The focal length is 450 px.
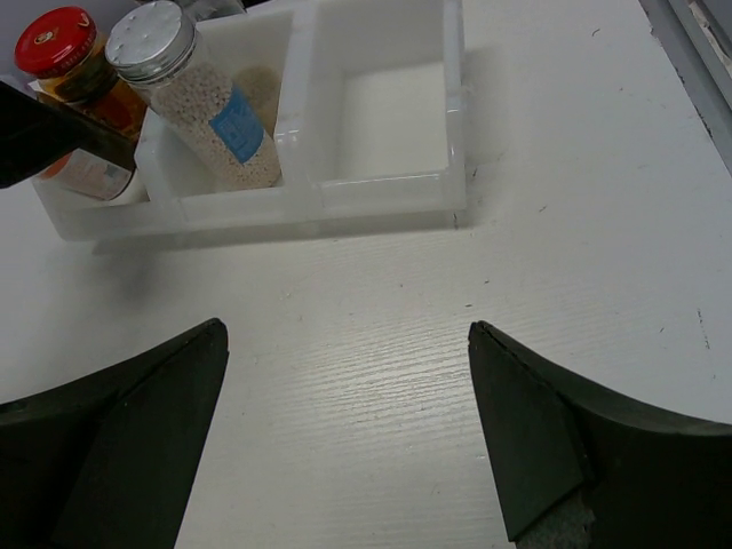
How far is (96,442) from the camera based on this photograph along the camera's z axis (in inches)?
3.05

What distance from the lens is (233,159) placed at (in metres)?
0.357

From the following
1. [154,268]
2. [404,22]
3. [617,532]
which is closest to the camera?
[617,532]

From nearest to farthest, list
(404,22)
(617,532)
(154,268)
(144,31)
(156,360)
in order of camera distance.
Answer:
(617,532), (156,360), (144,31), (404,22), (154,268)

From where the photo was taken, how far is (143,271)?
0.405m

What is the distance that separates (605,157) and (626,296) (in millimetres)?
111

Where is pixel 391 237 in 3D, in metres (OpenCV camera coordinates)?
(0.020, -0.035, 0.354)

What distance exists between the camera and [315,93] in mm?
346

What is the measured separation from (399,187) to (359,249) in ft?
0.209

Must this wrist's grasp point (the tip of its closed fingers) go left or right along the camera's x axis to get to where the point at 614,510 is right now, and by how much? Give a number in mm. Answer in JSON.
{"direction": "right", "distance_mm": 43}

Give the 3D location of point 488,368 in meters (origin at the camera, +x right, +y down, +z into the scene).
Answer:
(0.035, 0.025, 0.128)

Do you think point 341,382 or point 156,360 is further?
point 341,382

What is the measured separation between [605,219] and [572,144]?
69mm

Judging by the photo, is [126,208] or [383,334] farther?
[126,208]

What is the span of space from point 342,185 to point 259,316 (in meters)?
0.123

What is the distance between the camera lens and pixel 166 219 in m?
0.374

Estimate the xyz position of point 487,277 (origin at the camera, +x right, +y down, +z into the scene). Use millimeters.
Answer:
(87, -3, 322)

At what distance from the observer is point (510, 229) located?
0.332 m

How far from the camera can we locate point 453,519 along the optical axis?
27.0cm

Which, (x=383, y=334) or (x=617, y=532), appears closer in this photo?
(x=617, y=532)

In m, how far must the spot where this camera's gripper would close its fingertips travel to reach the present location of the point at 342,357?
0.183

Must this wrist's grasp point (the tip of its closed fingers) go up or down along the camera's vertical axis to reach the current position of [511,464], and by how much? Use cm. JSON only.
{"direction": "down", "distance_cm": 2.8}

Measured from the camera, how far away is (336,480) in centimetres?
29.6

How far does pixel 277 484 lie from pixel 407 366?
120 mm

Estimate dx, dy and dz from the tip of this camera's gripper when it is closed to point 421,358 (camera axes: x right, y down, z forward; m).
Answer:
(0.045, 0.037, 0.163)

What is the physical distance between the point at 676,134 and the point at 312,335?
30.8 centimetres

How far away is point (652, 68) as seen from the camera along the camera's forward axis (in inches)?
13.84
